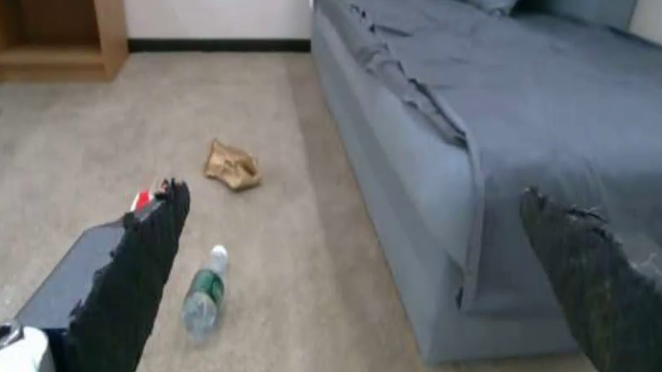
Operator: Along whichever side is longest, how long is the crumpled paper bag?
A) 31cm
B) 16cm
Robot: B
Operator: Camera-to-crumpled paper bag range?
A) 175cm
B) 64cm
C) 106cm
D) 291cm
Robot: C
